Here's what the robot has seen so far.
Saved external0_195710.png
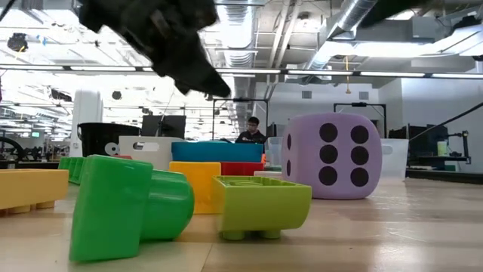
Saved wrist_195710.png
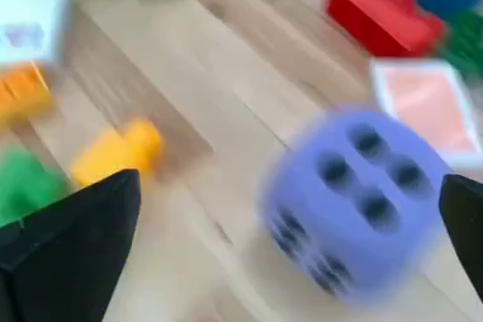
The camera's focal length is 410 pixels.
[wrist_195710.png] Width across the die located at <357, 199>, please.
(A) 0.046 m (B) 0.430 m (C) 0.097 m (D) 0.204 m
(C)
